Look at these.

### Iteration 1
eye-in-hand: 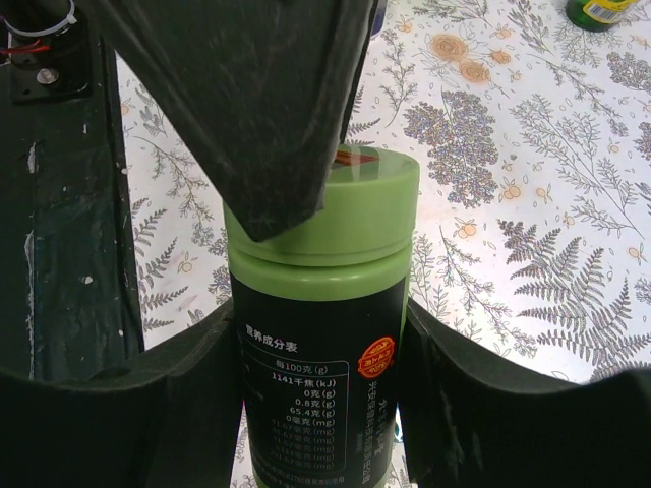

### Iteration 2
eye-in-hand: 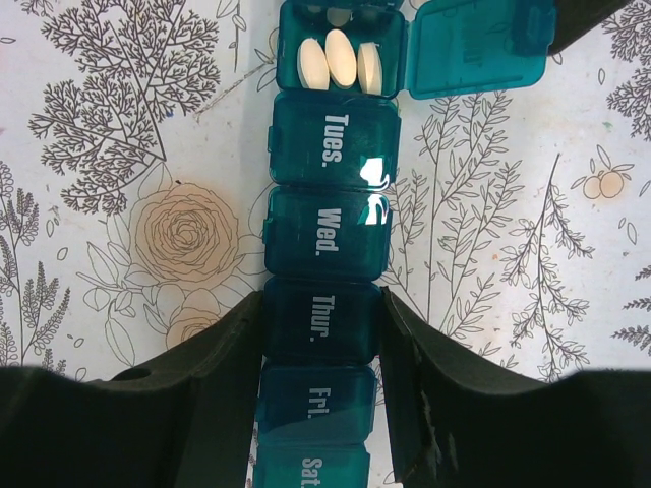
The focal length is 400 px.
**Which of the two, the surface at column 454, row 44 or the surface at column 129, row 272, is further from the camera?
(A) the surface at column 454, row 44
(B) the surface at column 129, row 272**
B

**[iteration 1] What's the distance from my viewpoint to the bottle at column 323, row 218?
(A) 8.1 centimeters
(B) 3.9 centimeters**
A

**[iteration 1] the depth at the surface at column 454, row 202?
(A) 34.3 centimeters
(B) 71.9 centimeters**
A

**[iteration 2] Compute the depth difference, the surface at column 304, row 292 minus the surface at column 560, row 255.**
-2.5 centimeters.

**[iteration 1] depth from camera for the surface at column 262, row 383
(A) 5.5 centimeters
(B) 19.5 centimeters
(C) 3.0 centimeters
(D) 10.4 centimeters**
D

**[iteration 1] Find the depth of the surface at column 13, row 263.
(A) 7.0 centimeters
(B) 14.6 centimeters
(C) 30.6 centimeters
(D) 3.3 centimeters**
C

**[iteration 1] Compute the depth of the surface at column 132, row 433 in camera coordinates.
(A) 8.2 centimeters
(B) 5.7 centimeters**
B

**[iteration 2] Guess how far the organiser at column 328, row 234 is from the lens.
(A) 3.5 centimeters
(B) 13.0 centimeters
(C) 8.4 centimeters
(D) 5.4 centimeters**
B

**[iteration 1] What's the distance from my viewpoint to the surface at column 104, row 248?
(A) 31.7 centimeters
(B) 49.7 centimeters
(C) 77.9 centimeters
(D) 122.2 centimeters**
A

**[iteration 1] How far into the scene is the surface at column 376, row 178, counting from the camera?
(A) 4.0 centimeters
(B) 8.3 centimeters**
B

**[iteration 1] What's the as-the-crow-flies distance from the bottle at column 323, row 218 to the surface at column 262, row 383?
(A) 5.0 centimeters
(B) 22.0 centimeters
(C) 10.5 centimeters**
A

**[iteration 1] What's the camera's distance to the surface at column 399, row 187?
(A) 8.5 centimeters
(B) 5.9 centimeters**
A

